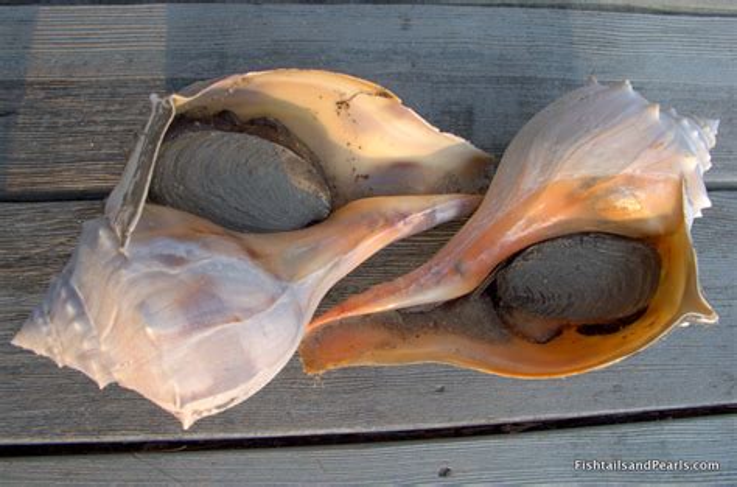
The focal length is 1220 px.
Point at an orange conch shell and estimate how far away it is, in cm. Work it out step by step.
Location: (538, 206)
Edges: (308, 371), (716, 131)
Apparent size = sqrt((716 - 308)**2 + (371 - 131)**2) = 473 px
True size ~ 20.0 cm
Distance = focal length * true size / apparent size = 1220 * 20.0 / 473 = 51.6 cm
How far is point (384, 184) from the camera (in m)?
0.540
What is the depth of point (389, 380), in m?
0.582
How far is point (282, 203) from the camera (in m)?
0.522
